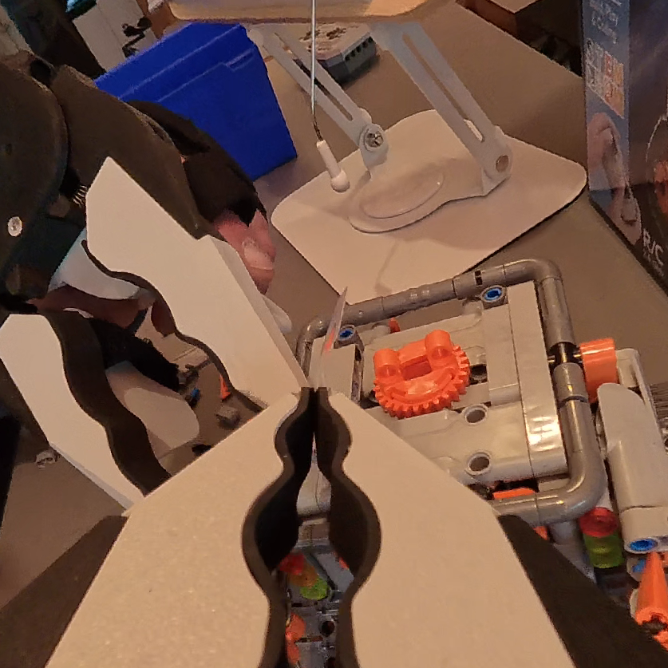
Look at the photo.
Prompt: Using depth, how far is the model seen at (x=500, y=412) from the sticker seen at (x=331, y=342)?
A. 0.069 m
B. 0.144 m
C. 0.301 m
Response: A

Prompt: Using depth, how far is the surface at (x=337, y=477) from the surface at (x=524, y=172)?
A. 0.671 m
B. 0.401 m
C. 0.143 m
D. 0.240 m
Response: B

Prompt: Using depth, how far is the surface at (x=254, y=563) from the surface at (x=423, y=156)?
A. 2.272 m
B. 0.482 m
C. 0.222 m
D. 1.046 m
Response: B

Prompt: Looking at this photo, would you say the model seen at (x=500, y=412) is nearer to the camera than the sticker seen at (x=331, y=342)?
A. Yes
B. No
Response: A

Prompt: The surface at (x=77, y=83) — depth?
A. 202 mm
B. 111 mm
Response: A

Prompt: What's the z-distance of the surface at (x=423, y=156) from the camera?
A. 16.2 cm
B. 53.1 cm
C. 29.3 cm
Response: B

